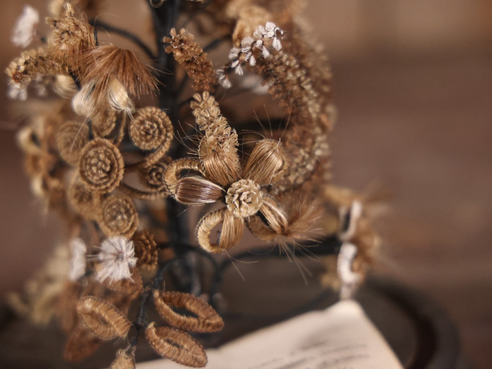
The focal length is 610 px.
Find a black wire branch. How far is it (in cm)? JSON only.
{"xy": [124, 35], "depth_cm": 21.7}
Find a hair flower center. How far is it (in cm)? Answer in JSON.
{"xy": [244, 198], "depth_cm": 18.5}
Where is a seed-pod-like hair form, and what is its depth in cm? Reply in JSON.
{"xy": [190, 306], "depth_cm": 19.9}
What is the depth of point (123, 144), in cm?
20.4
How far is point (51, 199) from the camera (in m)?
0.237
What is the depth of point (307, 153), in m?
0.208
